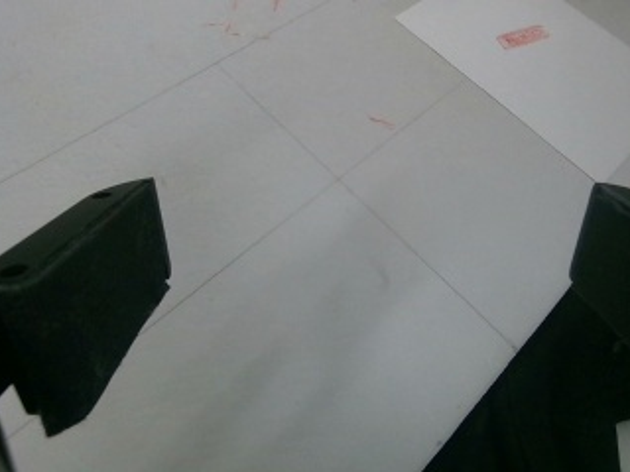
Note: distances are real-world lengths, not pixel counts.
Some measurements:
the point at column 357, row 412 distance from the point at column 593, row 415 = 97 millimeters.
d(the point at column 459, row 191, the point at column 503, row 99) = 68 millimeters.
est. distance the point at column 191, row 166 to the point at column 69, row 87 = 75 millimeters.
distance from camera to the point at column 191, row 166 = 198 millimeters.
the point at column 465, row 309/the point at column 503, row 99 closer to camera = The point at column 465, row 309.
farther one between the point at column 357, row 412 and the point at column 69, row 87 = The point at column 69, row 87.
closer to viewer the point at column 459, row 191 vs the point at column 593, row 415 = The point at column 593, row 415.
